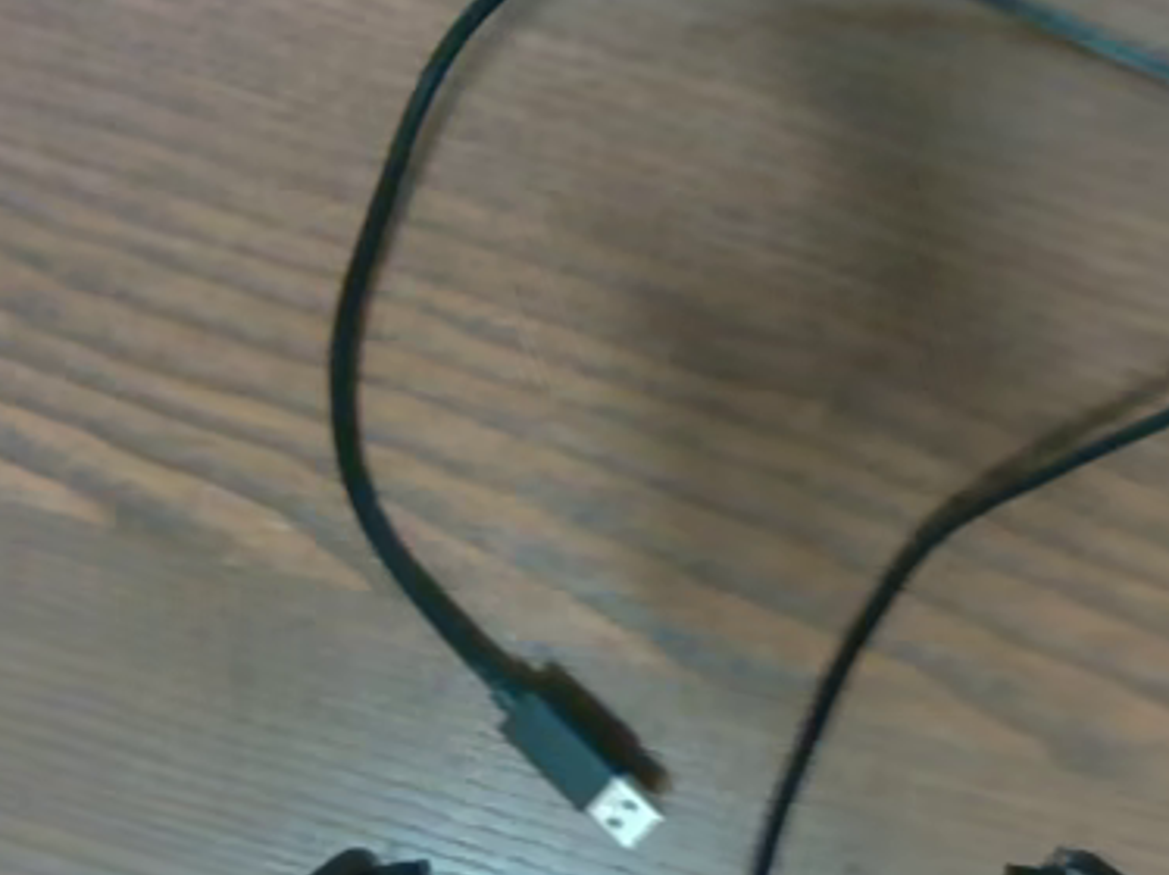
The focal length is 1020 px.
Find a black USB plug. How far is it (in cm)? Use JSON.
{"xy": [579, 745], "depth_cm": 22.1}
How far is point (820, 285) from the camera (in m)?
0.243
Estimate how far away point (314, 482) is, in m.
0.232
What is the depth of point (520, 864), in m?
0.226
